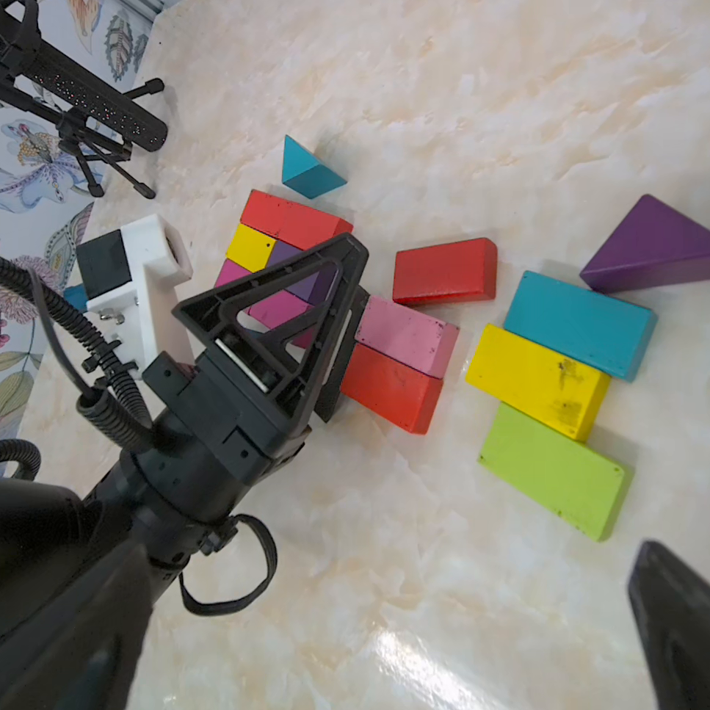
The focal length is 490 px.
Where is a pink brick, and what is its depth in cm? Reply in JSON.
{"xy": [404, 335], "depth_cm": 27.9}
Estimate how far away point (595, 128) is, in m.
0.260
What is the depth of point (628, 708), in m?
0.189
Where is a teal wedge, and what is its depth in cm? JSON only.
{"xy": [311, 169], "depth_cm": 35.3}
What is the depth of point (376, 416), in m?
0.298
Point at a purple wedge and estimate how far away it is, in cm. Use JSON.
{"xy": [659, 246], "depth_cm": 19.6}
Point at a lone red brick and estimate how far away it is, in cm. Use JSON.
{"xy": [444, 269], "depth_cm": 27.5}
